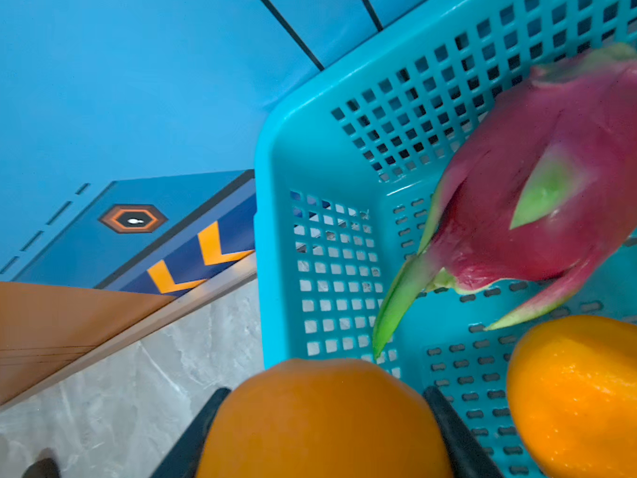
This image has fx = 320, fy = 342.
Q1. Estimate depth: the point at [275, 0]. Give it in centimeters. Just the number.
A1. 14.4

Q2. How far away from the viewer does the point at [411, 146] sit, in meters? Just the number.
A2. 0.206

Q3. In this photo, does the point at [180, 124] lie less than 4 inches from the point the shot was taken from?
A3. No.

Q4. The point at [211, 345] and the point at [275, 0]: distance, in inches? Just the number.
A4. 11.8

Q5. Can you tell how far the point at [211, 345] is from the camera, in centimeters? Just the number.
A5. 34.1

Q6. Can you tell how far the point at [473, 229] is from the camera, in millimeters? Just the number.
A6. 152

